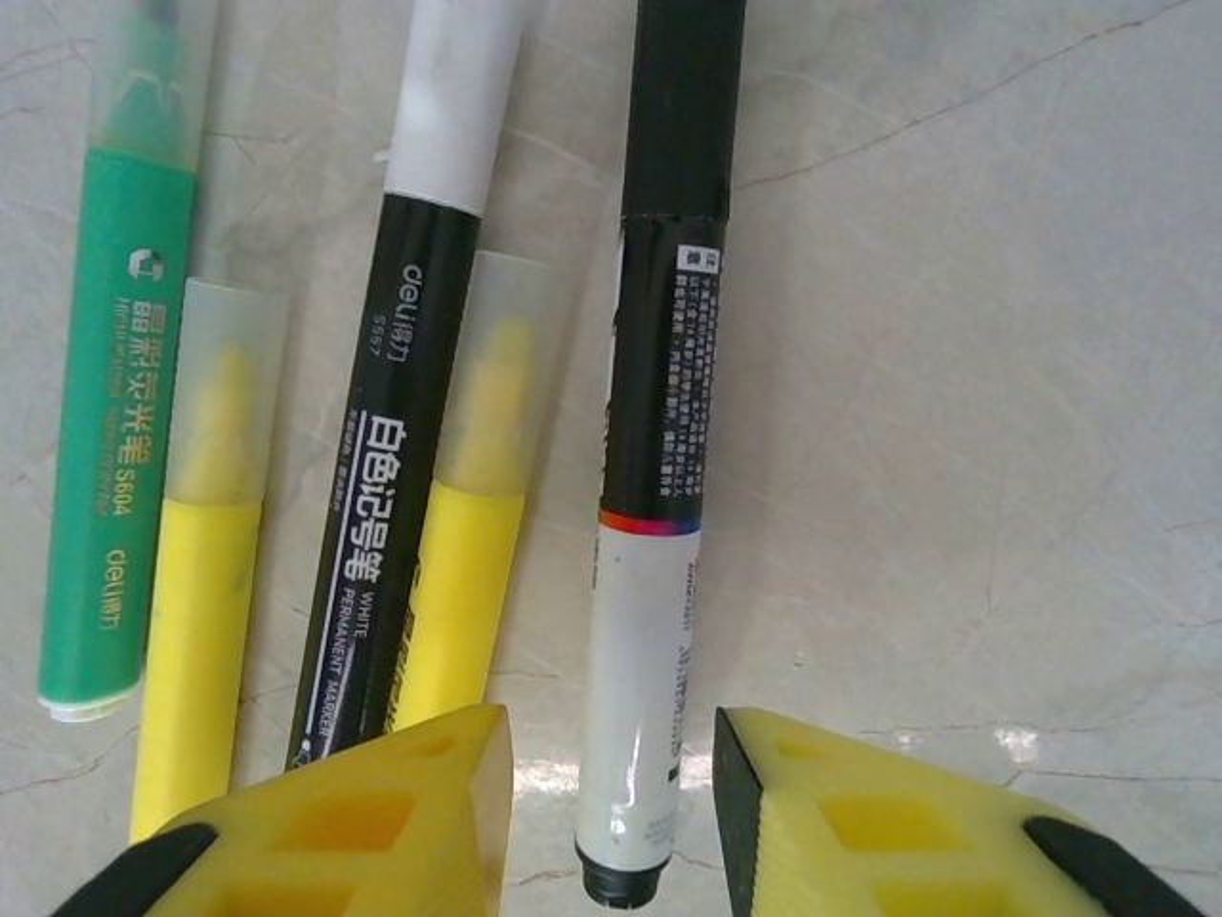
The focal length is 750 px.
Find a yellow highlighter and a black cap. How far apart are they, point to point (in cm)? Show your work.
Yellow highlighter: at (516, 316), depth ~ 12.0 cm
Black cap: at (690, 39), depth ~ 9.9 cm
Offset across the image ~ 4.2 cm
Depth offset = 12.0 - 9.9 = 2.1 cm
Total distance = sqrt(offset across the image**2 + depth offset**2) = sqrt(4.2**2 + 2.1**2) = 4.7 cm
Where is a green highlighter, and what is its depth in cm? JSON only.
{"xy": [155, 42], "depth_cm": 11.8}
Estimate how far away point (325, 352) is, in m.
0.127
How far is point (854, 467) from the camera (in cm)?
11.7
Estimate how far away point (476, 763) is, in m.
0.074
